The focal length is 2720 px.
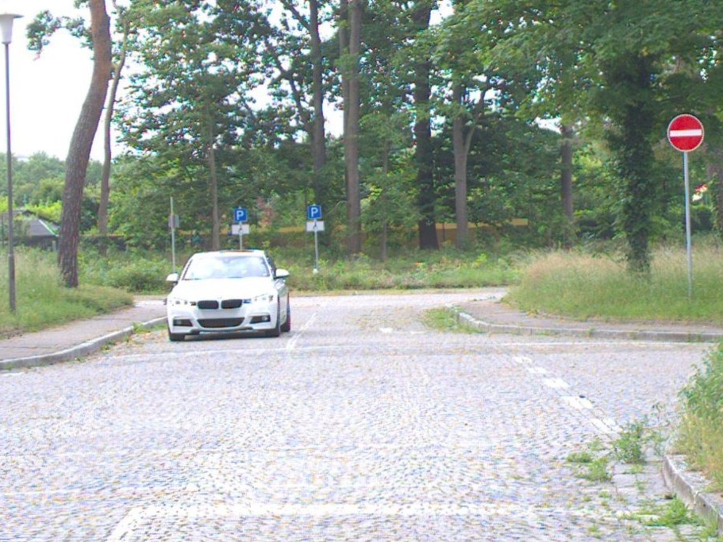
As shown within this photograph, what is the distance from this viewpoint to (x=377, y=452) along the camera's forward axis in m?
18.7

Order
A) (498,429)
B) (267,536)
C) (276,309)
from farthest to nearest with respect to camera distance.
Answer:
(276,309), (498,429), (267,536)

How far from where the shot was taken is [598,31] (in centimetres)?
4689

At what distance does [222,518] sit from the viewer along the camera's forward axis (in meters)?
14.7

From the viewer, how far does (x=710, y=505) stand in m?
15.0

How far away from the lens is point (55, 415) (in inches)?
936

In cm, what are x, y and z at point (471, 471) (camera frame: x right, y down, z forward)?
(70, 127, 1733)

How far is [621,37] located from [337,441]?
87.7ft

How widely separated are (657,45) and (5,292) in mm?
11751

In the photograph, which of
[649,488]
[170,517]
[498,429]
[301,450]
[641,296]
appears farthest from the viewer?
[641,296]

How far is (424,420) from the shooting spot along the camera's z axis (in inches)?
862

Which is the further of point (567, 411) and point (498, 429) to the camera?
point (567, 411)

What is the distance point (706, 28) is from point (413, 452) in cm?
2745

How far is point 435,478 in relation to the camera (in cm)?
1688

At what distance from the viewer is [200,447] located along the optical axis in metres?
19.6

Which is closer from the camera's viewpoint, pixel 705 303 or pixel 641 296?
pixel 705 303

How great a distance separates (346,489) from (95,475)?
2.17 m

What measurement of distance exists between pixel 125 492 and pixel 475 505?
2306 mm

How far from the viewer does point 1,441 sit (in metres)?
20.8

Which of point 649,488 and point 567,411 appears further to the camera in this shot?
point 567,411

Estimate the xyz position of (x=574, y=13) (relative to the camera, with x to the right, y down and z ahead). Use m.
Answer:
(3.93, -4.74, 50.33)

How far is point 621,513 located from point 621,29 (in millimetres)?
31486

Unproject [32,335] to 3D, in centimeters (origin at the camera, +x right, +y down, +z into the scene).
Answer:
(-525, 102, 4348)
